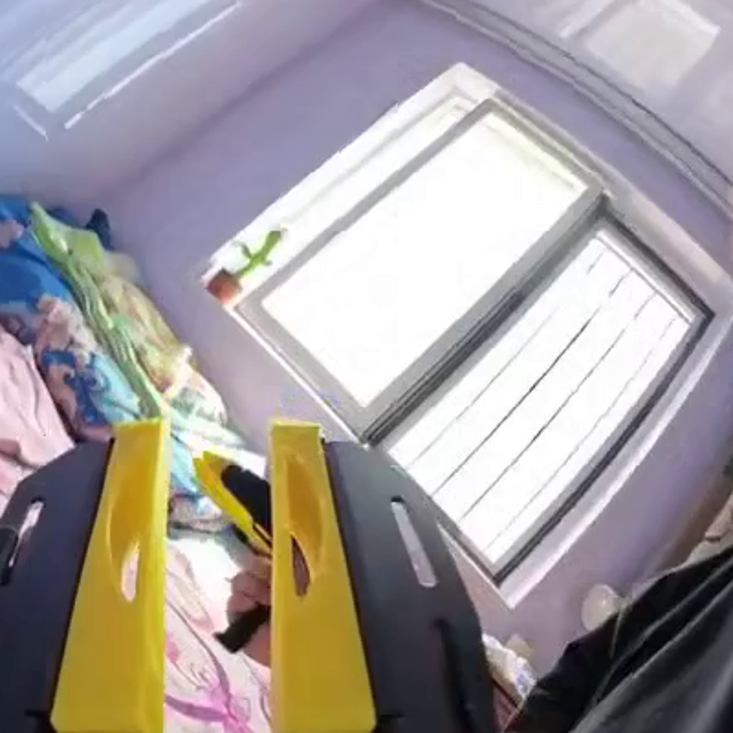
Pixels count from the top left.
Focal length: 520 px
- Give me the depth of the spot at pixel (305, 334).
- It's about 2021 millimetres away.
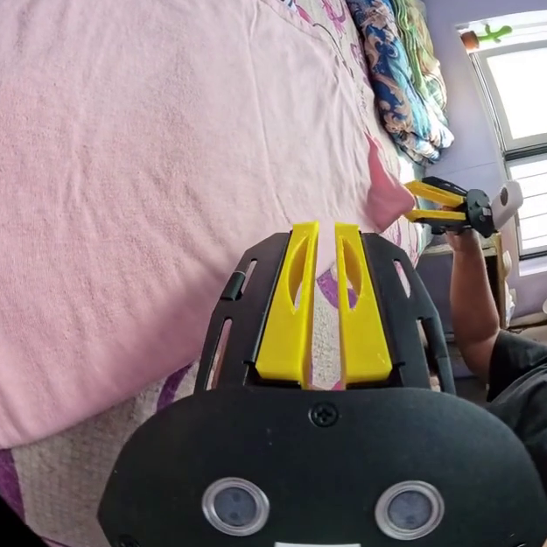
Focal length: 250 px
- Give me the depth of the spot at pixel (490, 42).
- It's about 660 millimetres away.
